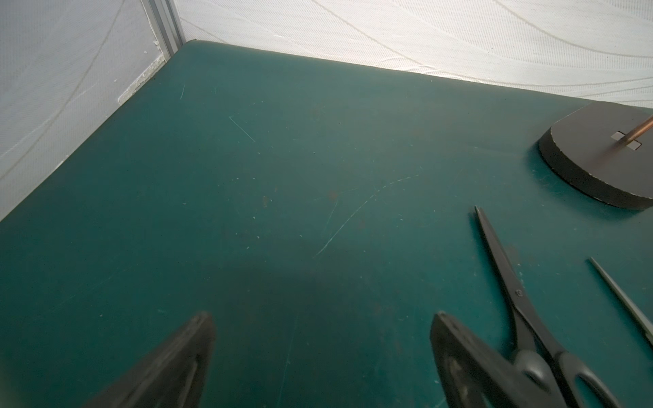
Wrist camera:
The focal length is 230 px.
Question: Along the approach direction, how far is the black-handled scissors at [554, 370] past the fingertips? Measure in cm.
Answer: Roughly 2.0 cm.

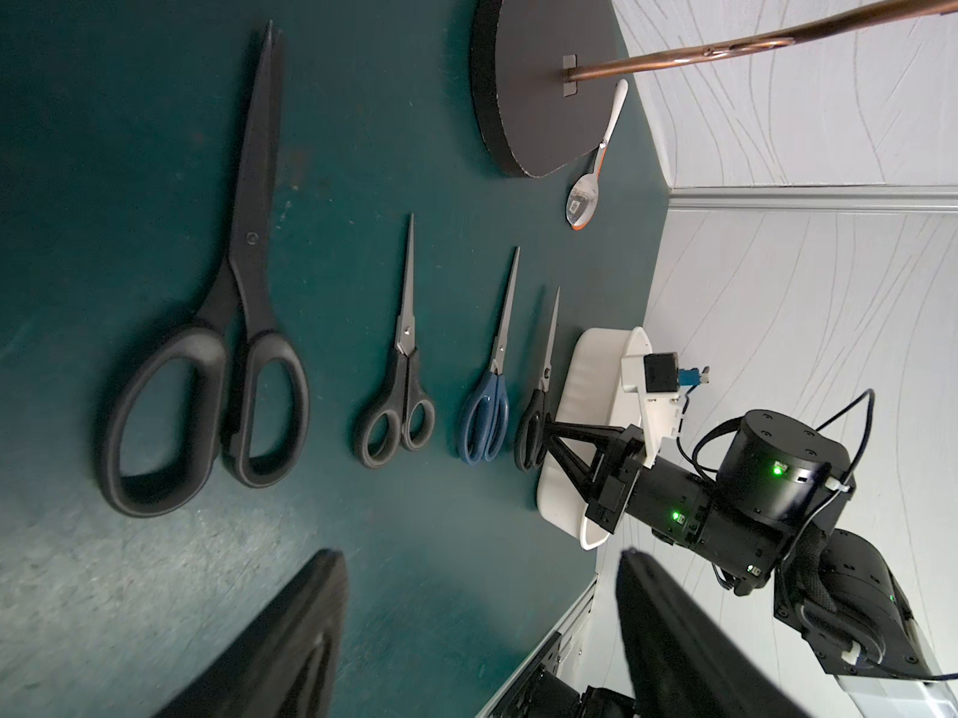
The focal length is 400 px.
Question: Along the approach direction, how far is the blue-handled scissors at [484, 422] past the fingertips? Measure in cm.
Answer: Roughly 20.1 cm.

